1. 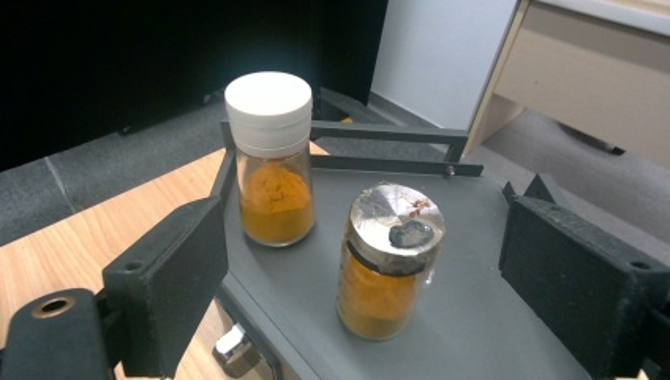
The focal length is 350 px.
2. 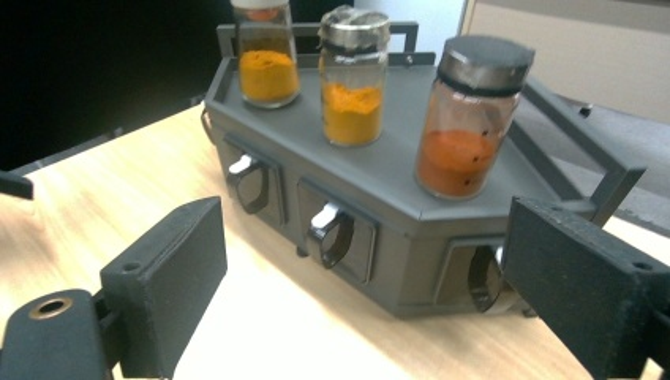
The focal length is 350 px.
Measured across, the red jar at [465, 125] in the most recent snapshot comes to 0.056m.
